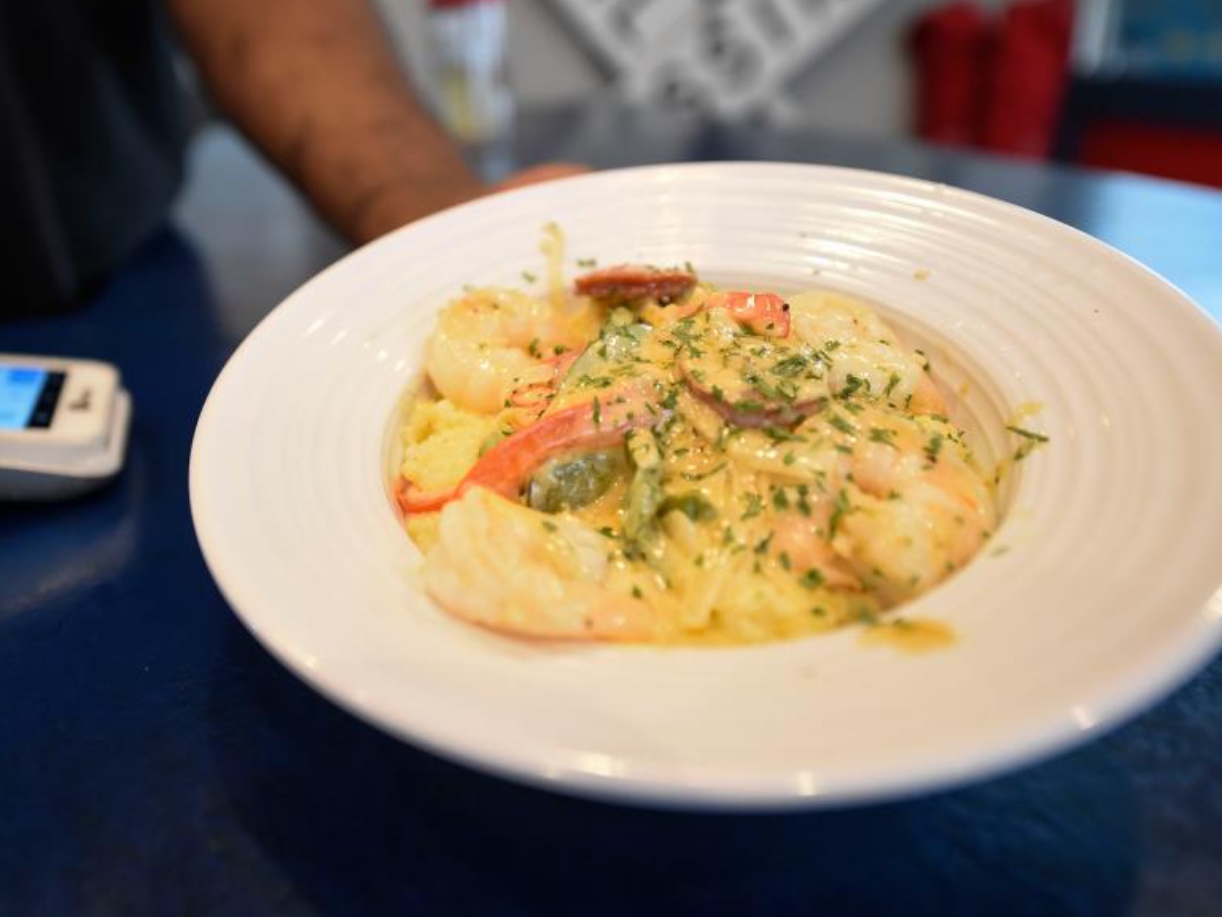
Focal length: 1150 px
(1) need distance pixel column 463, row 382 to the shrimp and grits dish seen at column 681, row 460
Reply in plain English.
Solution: Approximately 7.7 cm.
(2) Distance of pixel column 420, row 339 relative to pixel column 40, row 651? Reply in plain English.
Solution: Roughly 14.9 cm.
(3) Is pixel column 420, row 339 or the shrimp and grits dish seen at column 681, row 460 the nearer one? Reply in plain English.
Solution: Should be the shrimp and grits dish seen at column 681, row 460.
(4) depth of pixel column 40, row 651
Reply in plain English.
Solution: It's roughly 33.5 cm from the lens.
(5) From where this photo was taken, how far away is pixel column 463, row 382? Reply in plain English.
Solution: Its depth is about 36.0 cm.
